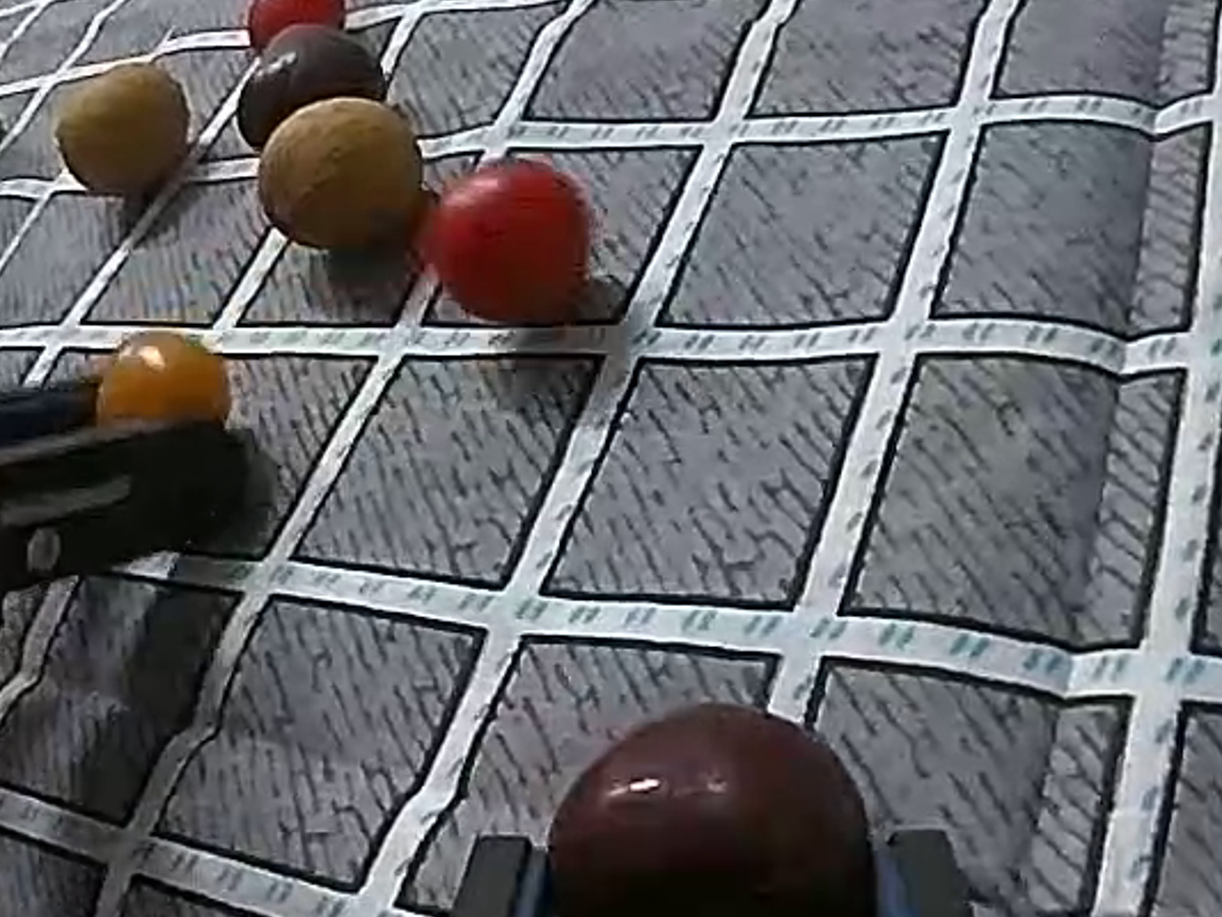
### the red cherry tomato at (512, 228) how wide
about 2.3 cm

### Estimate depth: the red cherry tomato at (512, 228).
about 18.4 cm

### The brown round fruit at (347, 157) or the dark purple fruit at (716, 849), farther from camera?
the brown round fruit

